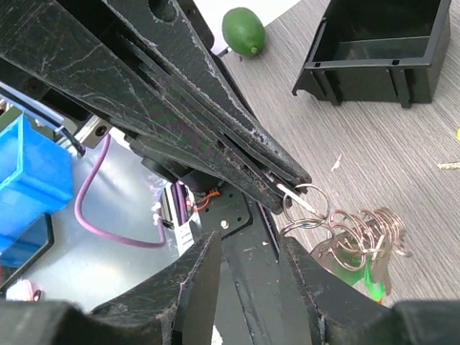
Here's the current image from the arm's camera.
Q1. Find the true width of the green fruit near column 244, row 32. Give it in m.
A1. 0.066 metres.

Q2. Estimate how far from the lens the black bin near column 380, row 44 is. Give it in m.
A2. 0.495 metres.

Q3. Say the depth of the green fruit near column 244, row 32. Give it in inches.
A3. 22.4 inches.

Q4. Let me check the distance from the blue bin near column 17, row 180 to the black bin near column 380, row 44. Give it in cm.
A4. 59.1 centimetres.

